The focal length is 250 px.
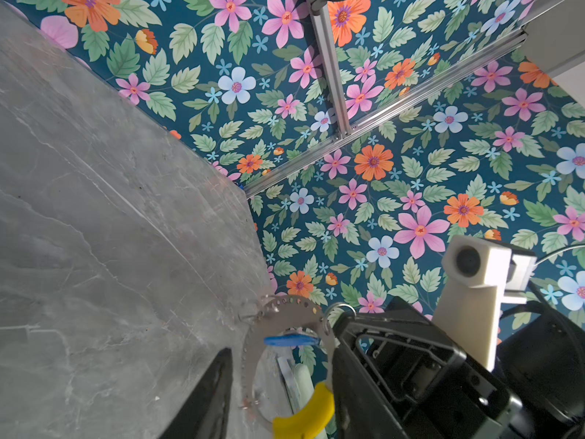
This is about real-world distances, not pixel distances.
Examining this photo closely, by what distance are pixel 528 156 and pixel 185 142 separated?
0.90 meters

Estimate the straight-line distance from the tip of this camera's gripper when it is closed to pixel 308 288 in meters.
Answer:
0.70

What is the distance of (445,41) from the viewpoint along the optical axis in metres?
0.68

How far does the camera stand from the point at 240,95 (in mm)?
591

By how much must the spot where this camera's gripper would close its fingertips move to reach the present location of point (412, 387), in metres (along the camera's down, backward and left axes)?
(0.059, -0.081, -0.089)

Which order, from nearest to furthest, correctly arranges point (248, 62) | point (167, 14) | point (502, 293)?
point (502, 293)
point (167, 14)
point (248, 62)

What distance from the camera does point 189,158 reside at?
0.59 m

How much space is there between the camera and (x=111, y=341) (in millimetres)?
260

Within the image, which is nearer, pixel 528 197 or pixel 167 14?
pixel 167 14

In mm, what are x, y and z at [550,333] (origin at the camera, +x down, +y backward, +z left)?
(84, -200, -204)

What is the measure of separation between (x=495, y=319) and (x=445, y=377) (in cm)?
5.2

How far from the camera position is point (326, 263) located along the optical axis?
2.539 ft

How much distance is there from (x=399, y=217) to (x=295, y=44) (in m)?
0.51

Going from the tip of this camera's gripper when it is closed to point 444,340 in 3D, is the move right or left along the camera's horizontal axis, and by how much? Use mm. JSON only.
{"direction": "right", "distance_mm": 110}

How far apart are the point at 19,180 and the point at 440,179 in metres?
0.86

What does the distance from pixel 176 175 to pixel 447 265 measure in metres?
0.50

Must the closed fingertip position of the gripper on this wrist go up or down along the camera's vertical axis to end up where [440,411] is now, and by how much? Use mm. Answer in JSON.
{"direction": "down", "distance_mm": 70}

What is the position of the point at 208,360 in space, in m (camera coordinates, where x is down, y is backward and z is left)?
(0.206, -0.378, 0.133)

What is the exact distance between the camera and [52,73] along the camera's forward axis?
33.1 cm

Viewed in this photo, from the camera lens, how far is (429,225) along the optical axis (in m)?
0.71

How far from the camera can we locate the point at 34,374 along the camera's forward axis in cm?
19.4

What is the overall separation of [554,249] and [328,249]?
54.1 centimetres

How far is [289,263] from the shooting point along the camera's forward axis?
31.90 inches

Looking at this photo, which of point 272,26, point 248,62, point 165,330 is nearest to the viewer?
point 165,330

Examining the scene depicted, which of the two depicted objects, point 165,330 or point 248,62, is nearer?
point 165,330

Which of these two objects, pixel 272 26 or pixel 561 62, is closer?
pixel 272 26

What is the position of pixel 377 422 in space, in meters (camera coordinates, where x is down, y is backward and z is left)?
(0.050, -0.065, -0.022)
